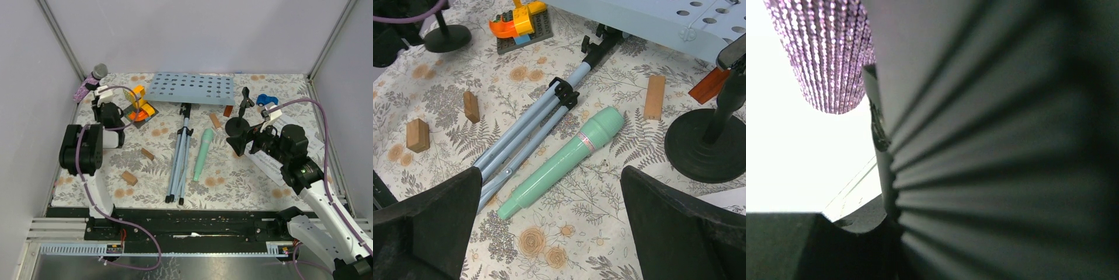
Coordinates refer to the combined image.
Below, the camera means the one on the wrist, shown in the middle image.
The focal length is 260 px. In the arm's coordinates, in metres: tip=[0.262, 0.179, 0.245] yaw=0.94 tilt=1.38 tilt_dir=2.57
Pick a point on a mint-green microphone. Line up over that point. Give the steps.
Mint-green microphone: at (565, 161)
Where the gripper would land: (604, 234)
Offset right in the image ≈ -0.043 m
Offset up in the image ≈ 0.100 m
Image right, in the arm's axes = (cos(yaw), sin(yaw)) = (cos(0.94), sin(0.94)) = (0.590, 0.808)
Image up, in the arm's axes = (-sin(yaw), cos(yaw)) = (-0.808, 0.590)
Move = offset right × image right + offset up × image up = -0.043 × (0.590, 0.808) + 0.100 × (-0.808, 0.590) = (-0.106, 0.024) m
Goal = tip + move = (0.262, 0.179) + (-0.106, 0.024) = (0.156, 0.203) m
Distance to move = √((-0.106)² + 0.024²) = 0.109 m
Lined up before the move (within 0.02 m)? 0.109 ≥ 0.02, so no
